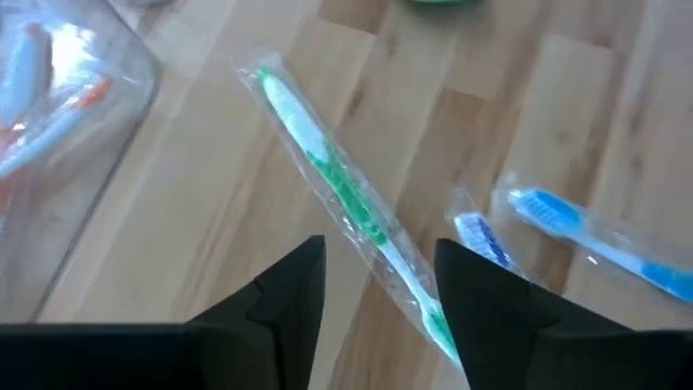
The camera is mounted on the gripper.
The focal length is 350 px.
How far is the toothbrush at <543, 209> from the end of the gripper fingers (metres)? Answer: 0.09 m
